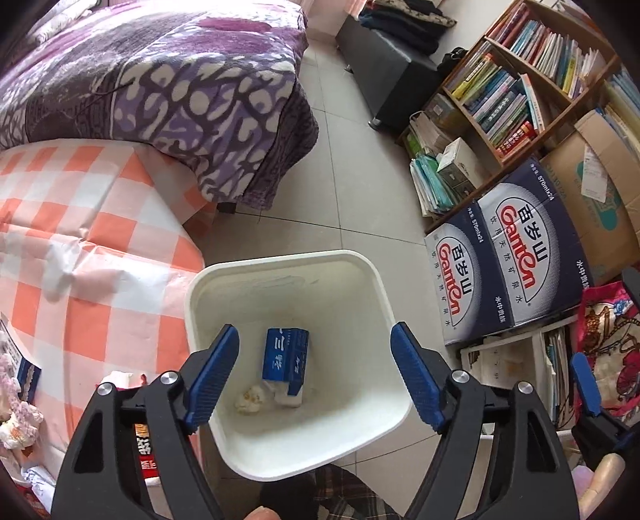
Does the point at 459,183 appear closer to the camera than the point at 245,69 in this picture?
A: Yes
B: No
B
Does the point at 496,147 appear closer to the camera than the point at 241,131 in this picture?
A: Yes
B: No
B
Does the point at 243,301 appear closer to the camera than the point at 243,325 in this picture?
A: Yes
B: No
A
Where along the depth axis is the point at 505,138, counting from the camera?
A: 18.7 inches
B: 9.5 inches
A
